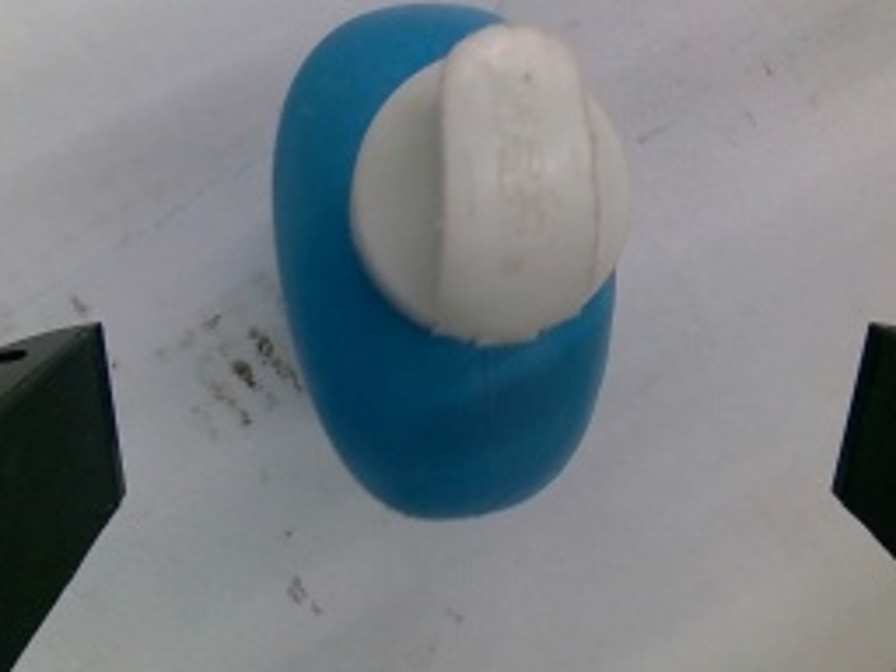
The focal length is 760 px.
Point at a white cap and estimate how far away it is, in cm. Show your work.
Pixel: (488, 176)
Opposite edges: (418, 74), (560, 319)
Apparent span = √((560 − 418)² + (319 − 74)²) = 283 px
True span ≈ 3.2 cm
Depth = focal length × true span / apparent span = 760 × 3.2 / 283 = 8.6 cm
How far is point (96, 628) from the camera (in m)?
0.264
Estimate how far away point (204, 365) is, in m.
0.267
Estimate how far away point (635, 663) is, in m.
0.291
